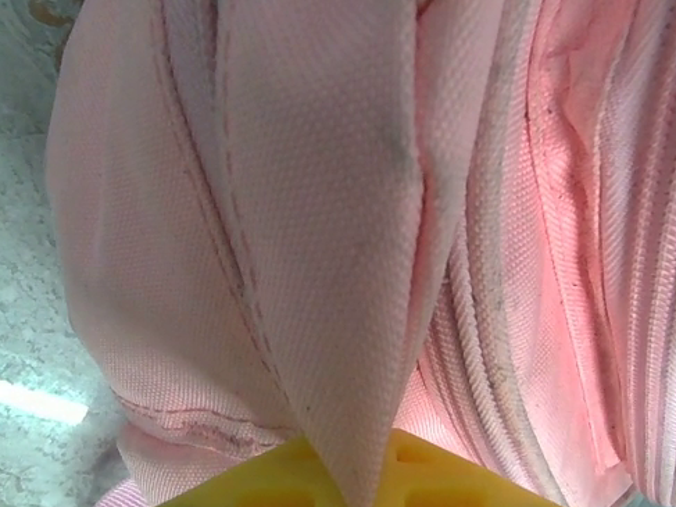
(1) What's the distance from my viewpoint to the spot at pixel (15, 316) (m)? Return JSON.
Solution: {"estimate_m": 0.153}
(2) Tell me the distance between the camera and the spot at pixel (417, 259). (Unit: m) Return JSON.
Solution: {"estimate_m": 0.064}
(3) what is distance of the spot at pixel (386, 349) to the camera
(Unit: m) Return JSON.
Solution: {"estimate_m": 0.063}
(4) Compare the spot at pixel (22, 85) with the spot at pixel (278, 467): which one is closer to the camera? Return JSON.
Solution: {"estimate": "spot at pixel (278, 467)"}
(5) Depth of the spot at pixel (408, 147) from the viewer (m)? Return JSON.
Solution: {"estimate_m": 0.058}
